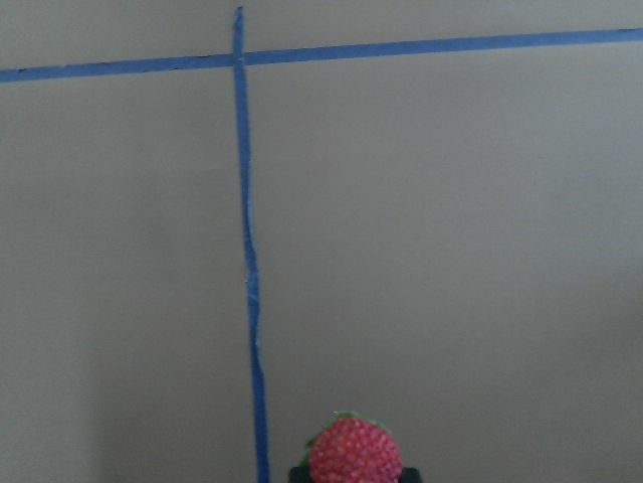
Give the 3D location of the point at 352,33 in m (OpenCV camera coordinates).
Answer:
(0.023, -0.161, 0.357)

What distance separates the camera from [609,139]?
36.2cm

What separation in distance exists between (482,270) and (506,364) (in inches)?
2.97

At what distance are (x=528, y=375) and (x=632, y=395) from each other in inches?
3.31

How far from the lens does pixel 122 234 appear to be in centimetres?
35.3

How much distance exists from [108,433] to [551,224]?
0.37 meters

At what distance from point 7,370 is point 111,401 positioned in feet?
0.27

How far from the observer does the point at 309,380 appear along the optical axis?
0.36 meters

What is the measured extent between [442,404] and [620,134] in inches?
9.87

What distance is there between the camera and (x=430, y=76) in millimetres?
358

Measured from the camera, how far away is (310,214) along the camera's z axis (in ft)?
1.17

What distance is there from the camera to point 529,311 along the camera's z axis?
1.185 feet

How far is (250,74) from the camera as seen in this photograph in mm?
355

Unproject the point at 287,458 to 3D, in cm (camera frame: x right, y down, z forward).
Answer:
(-2.6, 16.3, 35.6)

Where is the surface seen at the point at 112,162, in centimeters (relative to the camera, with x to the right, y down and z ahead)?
(-15.9, -6.2, 35.3)

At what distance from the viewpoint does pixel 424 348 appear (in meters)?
0.36

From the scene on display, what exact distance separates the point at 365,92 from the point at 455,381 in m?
0.23

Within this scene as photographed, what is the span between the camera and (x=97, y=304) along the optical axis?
13.88 inches
